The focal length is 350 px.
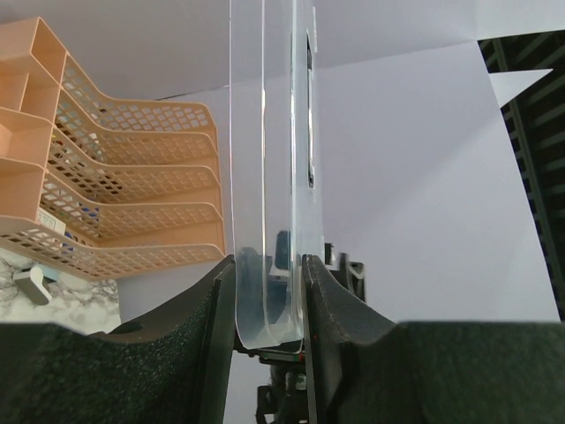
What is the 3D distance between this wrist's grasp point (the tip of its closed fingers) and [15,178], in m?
0.488

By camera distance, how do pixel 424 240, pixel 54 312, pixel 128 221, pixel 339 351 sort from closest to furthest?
pixel 339 351 < pixel 54 312 < pixel 128 221 < pixel 424 240

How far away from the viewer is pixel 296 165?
0.442 ft

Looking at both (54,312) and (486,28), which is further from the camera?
(486,28)

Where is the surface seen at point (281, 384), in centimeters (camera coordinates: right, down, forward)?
(-0.4, 14.6, 30.0)

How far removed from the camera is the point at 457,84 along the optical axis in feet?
2.704

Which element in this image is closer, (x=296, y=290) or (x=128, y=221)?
(x=296, y=290)

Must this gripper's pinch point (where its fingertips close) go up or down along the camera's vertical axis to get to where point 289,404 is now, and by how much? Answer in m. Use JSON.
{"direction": "down", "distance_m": 0.149}

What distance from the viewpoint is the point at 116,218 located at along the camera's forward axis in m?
0.636

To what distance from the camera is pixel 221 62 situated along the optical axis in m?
0.759

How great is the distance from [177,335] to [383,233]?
29.33 inches

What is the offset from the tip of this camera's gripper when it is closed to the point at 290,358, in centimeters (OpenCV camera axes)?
(1.1, 8.6, 10.7)

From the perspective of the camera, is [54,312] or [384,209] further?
[384,209]

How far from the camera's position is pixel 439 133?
2.638ft

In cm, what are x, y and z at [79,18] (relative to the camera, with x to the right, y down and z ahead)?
(-34.3, -33.0, 57.0)

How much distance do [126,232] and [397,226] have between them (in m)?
0.575

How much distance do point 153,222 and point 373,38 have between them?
0.626 metres

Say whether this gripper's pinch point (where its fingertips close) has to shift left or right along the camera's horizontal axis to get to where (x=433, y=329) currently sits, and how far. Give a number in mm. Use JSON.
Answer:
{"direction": "right", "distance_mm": 22}

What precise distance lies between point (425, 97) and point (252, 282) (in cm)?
83.3

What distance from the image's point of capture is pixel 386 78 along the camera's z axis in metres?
0.842

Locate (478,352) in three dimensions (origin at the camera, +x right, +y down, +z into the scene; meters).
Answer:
(0.018, 0.013, 0.032)

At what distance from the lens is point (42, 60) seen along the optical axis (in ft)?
1.808

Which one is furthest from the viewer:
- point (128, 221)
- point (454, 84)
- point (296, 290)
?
point (454, 84)

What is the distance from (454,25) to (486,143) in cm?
27.7

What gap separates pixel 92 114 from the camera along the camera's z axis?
69.4 cm

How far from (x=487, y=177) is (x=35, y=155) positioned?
864 millimetres

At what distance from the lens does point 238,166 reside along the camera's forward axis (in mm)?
131
